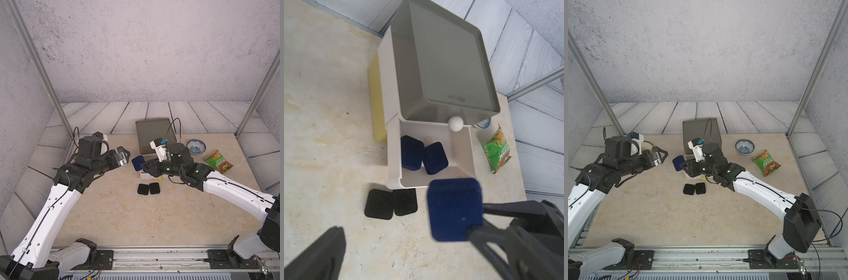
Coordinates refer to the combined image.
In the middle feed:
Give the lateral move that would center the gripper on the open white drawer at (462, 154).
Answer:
Right by 0.104m
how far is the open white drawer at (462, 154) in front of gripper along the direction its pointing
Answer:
0.287m
